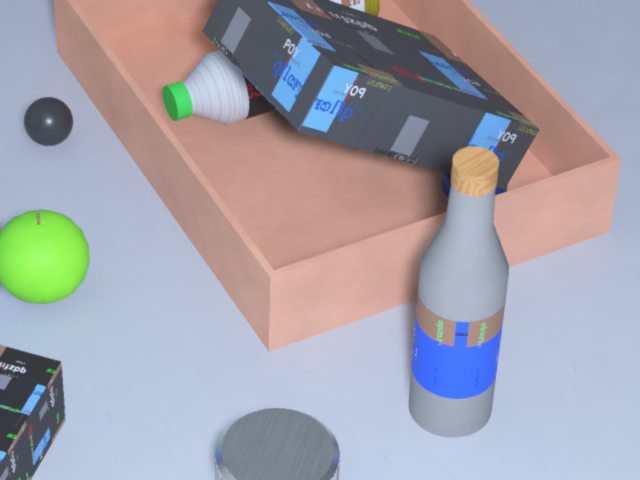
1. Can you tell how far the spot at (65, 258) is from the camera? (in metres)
1.56 m
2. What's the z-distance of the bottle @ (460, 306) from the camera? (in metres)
1.43 m
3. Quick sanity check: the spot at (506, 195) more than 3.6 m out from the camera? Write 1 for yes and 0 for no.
0
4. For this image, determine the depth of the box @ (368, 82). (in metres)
1.54 m
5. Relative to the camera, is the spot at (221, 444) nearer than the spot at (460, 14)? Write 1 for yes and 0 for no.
1
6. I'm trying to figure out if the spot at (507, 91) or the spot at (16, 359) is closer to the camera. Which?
the spot at (16, 359)
